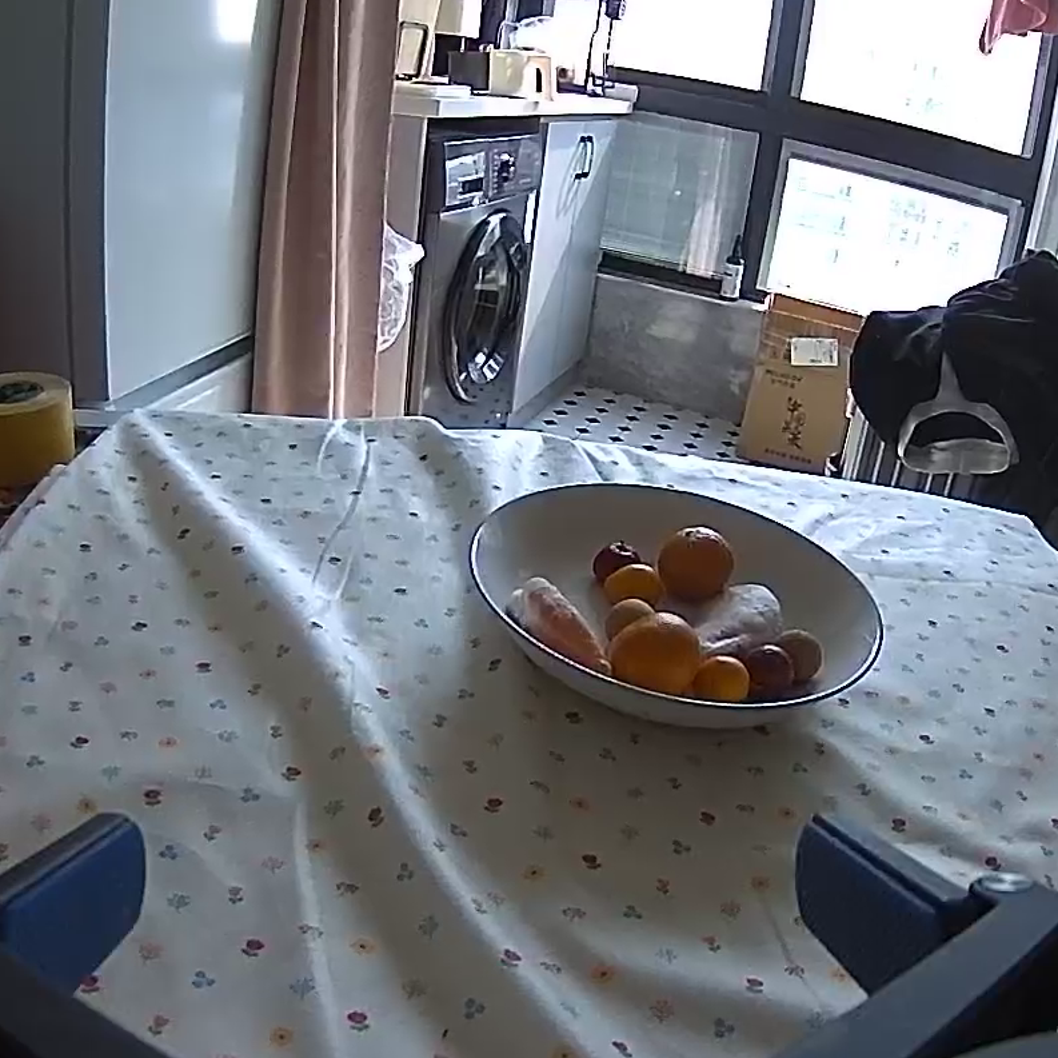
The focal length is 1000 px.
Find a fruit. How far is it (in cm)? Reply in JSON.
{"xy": [659, 650], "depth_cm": 42.5}
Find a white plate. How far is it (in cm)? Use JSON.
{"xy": [549, 535], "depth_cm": 52.9}
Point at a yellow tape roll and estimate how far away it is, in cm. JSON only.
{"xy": [15, 432], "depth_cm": 56.3}
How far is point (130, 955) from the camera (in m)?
0.298
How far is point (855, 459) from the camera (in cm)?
145.4
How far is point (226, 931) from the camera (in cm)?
31.4
